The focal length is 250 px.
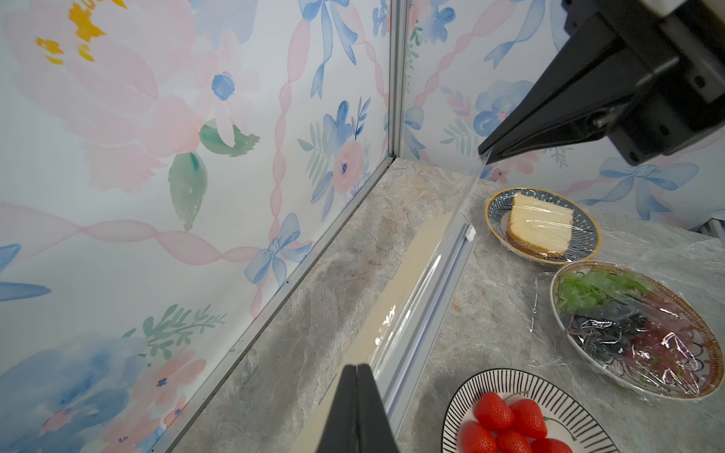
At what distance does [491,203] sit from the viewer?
57.2cm

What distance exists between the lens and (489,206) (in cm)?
56.6

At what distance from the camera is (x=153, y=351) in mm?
327

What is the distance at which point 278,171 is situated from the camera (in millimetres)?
429

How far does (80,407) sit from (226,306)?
0.17 m

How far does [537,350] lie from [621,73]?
1.318 feet

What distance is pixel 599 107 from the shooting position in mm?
136

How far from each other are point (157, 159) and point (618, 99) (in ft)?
1.24

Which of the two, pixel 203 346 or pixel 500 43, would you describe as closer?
pixel 203 346

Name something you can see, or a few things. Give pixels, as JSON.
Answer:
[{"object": "plastic wrap", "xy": [433, 262]}]

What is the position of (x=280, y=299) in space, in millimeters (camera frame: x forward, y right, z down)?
(493, -149, 126)

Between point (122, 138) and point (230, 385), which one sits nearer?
point (122, 138)

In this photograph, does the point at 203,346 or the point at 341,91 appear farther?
the point at 341,91

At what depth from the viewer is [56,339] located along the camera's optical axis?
0.787ft

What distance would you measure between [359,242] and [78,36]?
463 millimetres

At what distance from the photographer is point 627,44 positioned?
0.12m

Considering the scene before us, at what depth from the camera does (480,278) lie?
48.9 cm

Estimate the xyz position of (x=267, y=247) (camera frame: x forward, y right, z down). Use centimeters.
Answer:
(46.0, -16.2, 2.9)
